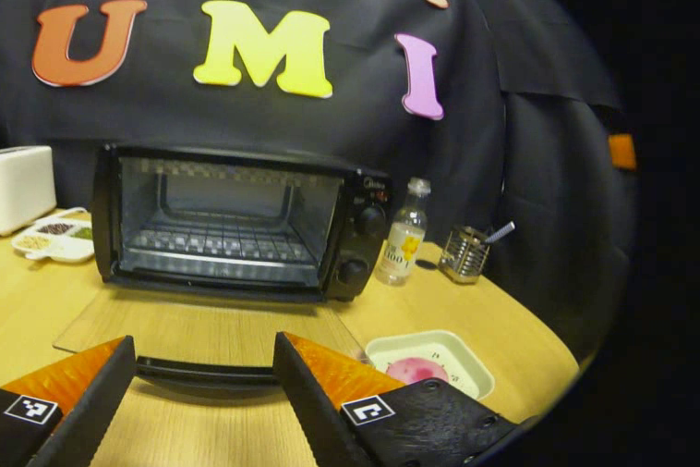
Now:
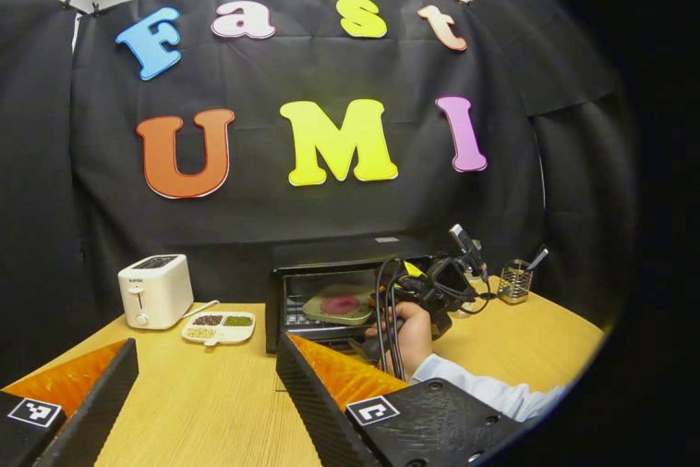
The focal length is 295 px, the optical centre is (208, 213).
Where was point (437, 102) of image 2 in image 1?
[397, 37]
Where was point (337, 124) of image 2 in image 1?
[268, 28]
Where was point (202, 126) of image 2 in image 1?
[108, 14]
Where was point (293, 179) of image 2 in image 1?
[199, 75]
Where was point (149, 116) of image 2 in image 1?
[55, 5]
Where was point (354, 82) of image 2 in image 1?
out of view
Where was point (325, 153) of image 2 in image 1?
[245, 54]
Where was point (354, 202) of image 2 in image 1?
[271, 113]
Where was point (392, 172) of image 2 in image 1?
[325, 90]
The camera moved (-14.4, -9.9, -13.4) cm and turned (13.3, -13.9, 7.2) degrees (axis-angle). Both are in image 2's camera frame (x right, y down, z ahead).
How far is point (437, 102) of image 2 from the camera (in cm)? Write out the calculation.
In image 1: (397, 37)
Lens distortion: too large to triangulate
Depth by eye ≈ 68.0 cm
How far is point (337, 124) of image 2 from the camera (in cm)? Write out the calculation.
In image 1: (268, 28)
Lens distortion: too large to triangulate
Depth by eye ≈ 79.5 cm
